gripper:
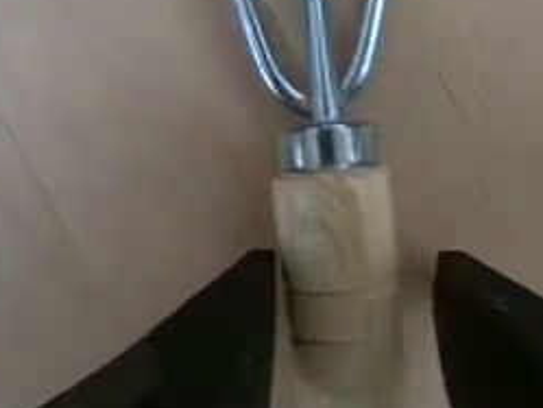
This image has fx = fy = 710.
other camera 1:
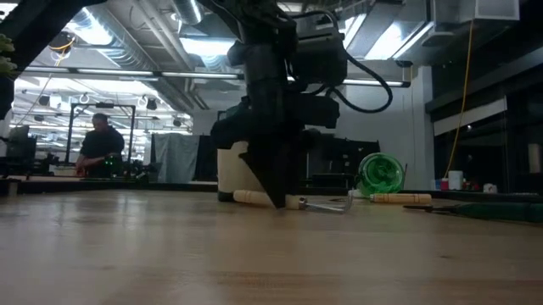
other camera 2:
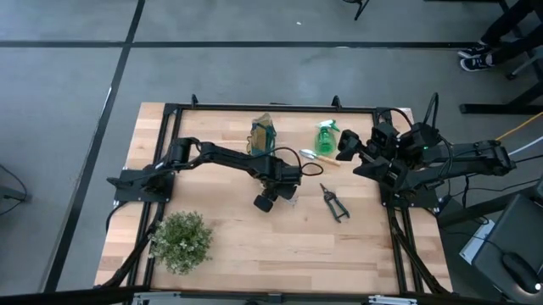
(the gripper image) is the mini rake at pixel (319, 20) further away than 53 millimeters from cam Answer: Yes
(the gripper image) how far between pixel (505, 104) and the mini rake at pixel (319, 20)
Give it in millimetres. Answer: 32 millimeters
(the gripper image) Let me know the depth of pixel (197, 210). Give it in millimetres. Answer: 115 millimeters
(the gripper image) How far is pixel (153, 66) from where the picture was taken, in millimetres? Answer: 111 millimeters
